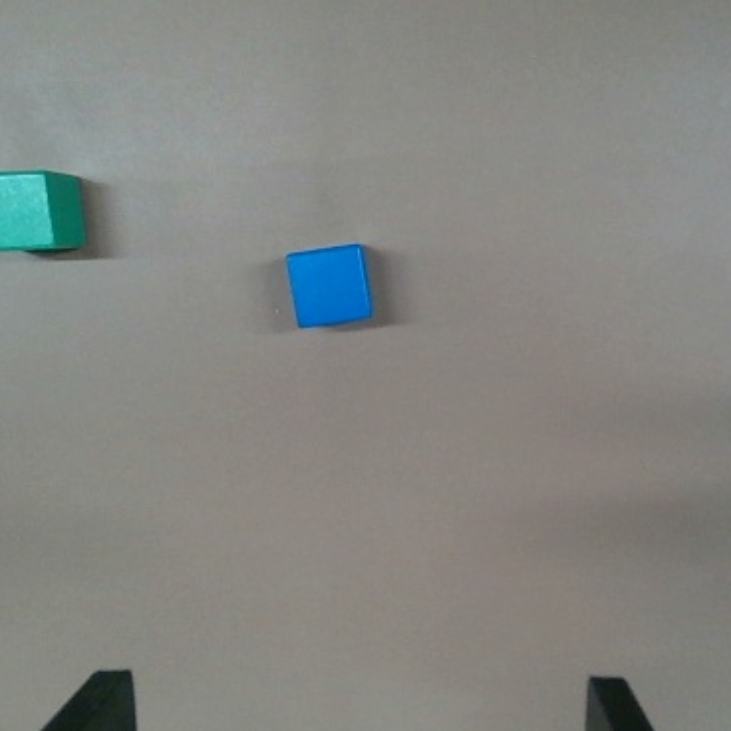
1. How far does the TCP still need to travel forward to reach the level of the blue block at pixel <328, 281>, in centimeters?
35.4 cm
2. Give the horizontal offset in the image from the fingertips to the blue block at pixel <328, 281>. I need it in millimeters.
46 mm to the left
